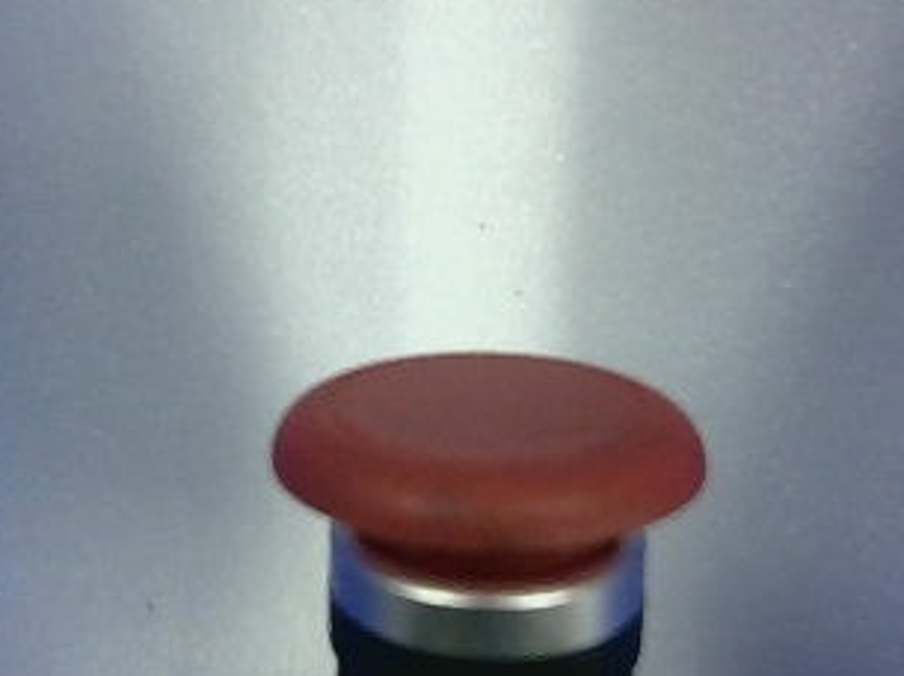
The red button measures 4.2 centimeters across.
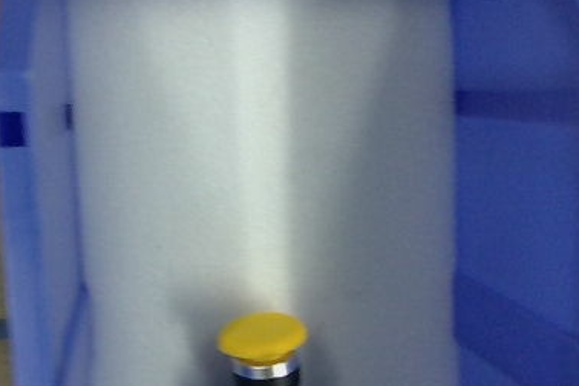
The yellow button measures 3.8 centimeters across.
